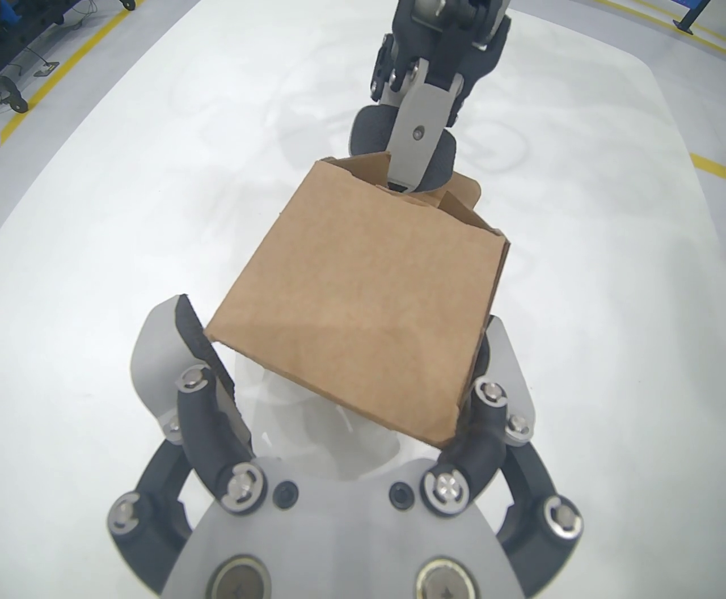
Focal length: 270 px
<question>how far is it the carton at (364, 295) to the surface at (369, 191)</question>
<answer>About 1.8 inches.</answer>
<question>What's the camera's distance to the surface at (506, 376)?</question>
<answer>About 3.5 inches.</answer>
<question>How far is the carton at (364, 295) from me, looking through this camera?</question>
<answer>About 3.7 inches.</answer>
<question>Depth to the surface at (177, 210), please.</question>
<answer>About 7.6 inches.</answer>
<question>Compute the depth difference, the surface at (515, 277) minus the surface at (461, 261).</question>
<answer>About 3.5 inches.</answer>
